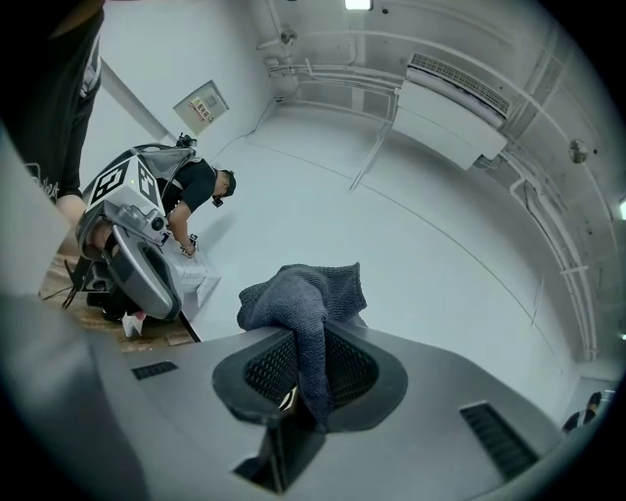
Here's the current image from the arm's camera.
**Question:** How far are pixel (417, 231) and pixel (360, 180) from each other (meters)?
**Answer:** ~0.69 meters

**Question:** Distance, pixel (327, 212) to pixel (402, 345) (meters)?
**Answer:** ~1.24 meters

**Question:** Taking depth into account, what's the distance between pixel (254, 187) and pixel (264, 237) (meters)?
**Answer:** ~0.63 meters

